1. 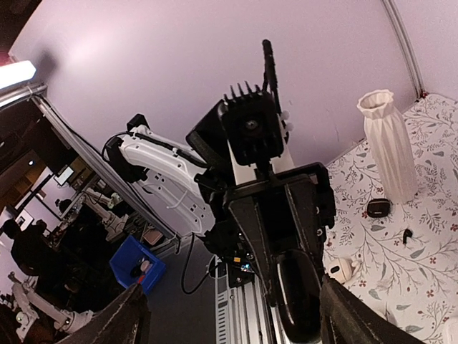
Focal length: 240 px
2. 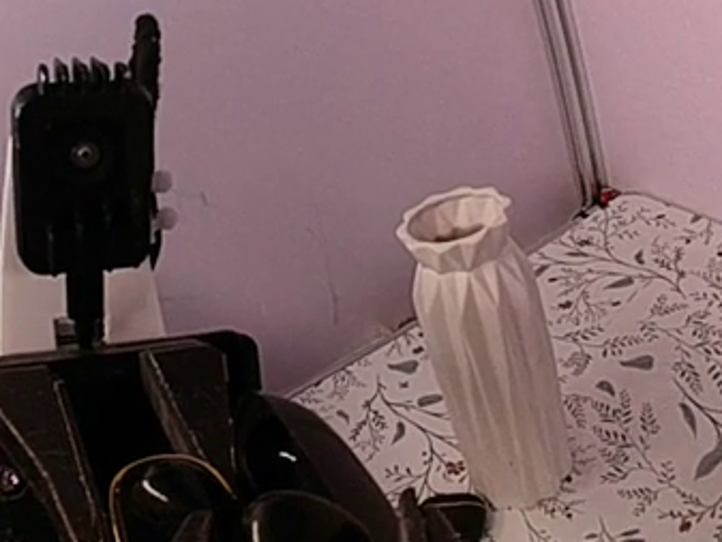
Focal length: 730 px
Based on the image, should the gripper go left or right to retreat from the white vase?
left
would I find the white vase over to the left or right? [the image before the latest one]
right
